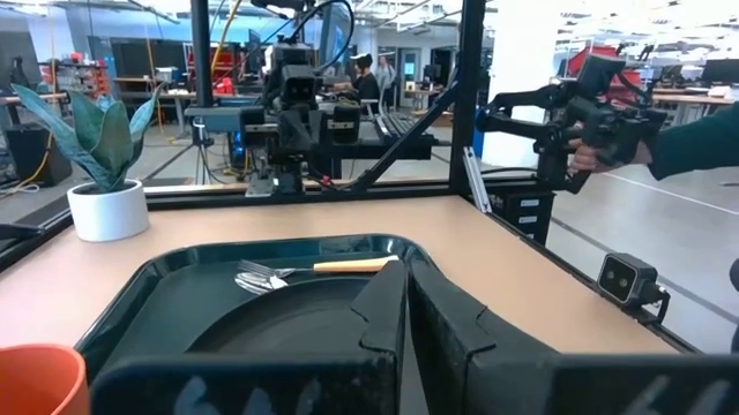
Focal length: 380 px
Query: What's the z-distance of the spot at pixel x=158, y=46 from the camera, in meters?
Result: 4.313 m
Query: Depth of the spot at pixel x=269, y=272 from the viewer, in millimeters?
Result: 473 mm
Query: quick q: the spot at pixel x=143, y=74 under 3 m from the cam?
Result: no
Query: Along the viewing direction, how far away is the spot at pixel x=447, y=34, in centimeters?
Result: 436.1 cm
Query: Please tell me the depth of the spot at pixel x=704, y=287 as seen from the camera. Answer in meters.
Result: 1.973 m
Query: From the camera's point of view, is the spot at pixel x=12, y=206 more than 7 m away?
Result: no
